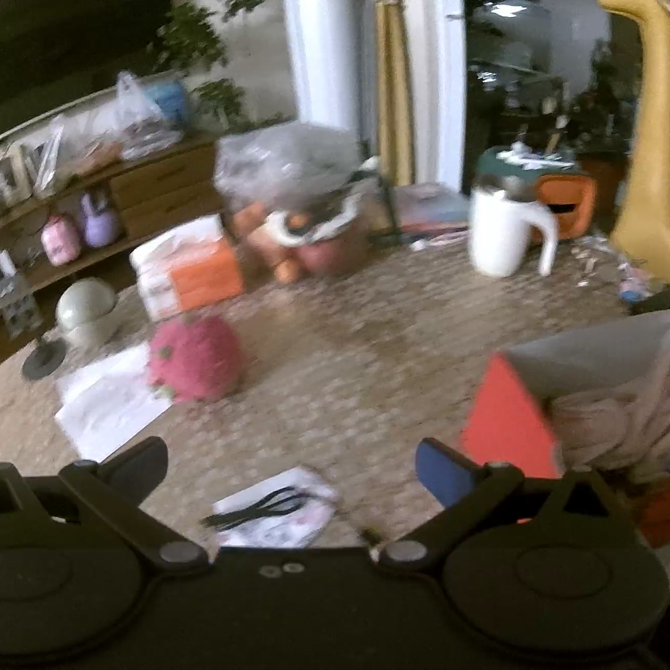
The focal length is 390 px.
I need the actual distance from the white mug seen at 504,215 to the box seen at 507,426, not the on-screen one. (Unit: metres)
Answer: Approx. 0.321 m.
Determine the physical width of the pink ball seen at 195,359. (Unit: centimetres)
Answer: Approx. 9.4 cm.
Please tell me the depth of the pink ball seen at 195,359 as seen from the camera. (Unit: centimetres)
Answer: Approx. 35.3 cm.
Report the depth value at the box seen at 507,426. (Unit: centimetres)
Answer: Approx. 24.9 cm.
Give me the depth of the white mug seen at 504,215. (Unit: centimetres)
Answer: Approx. 43.1 cm.
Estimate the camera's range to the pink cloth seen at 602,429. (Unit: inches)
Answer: Approx. 9.0 in.
